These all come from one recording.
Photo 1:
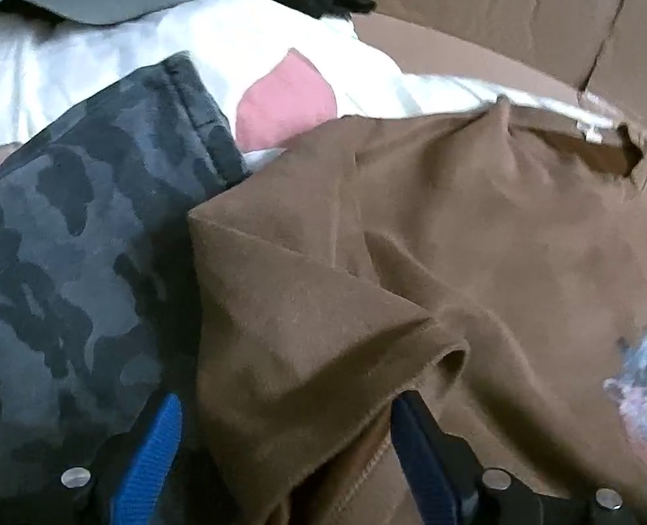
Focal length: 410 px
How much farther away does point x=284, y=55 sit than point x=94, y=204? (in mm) ~41 millimetres.
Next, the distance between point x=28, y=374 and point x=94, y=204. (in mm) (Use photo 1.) ~89 millimetres.
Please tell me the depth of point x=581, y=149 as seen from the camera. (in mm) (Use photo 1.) ~279 millimetres.
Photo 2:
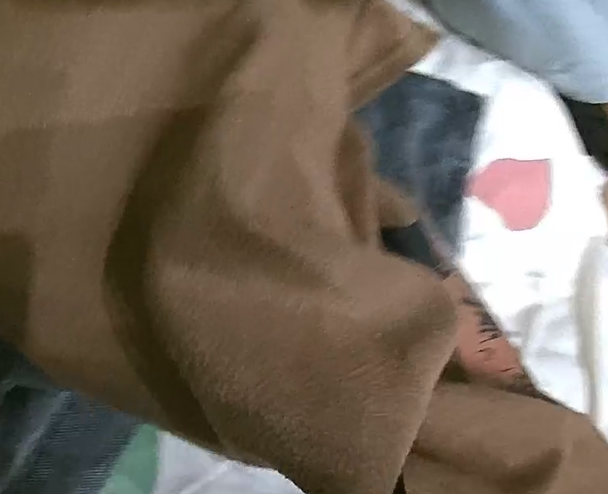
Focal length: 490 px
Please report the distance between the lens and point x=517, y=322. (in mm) ~309 millimetres.
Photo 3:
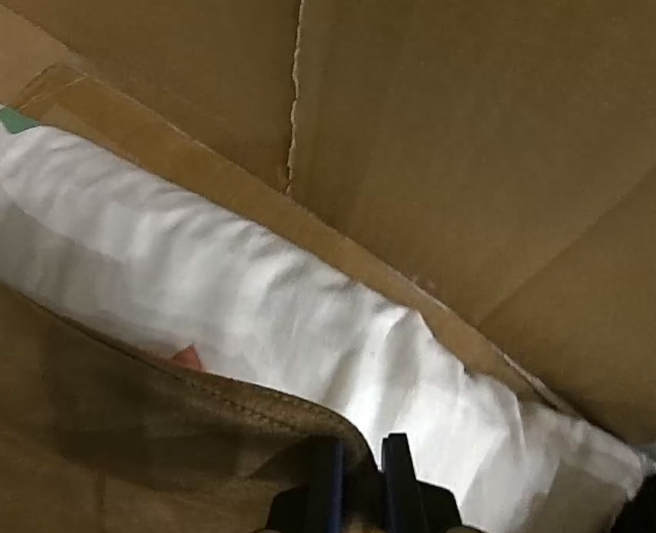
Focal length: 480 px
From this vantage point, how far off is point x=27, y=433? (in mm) ~125 millimetres.
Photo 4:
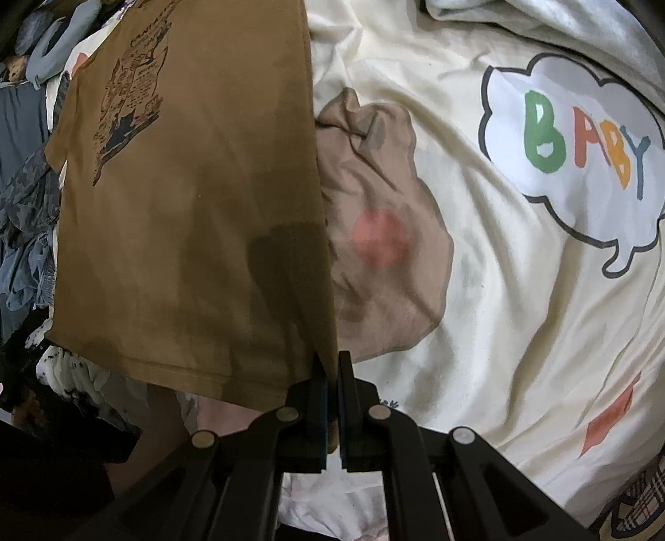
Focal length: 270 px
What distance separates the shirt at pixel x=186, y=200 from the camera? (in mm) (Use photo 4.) ~152 millimetres.
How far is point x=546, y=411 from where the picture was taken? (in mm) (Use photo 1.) ~176 millimetres.
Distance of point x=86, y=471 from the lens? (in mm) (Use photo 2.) ~169 millimetres.
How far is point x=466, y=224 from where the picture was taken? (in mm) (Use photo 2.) ~317 millimetres.
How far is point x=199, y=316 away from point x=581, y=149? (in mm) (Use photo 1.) ~315 millimetres.
